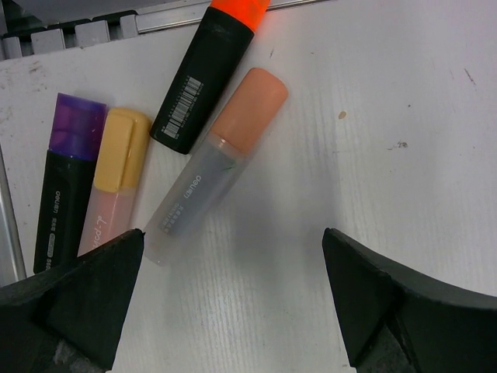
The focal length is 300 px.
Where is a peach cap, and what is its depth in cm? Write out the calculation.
Position in the image: (261, 93)
Edge pixels: (228, 142), (273, 76)
Span in pixels = sqrt((273 - 228)^2 + (142 - 76)^2) = 80 px
True span: about 4.0 cm
Distance = focal length * true span / span in pixels = 300 * 4.0 / 80 = 15.0 cm
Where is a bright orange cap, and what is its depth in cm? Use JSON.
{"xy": [249, 12], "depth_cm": 15.0}
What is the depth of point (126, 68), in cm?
16.9
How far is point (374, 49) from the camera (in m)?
0.160
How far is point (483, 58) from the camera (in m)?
0.156
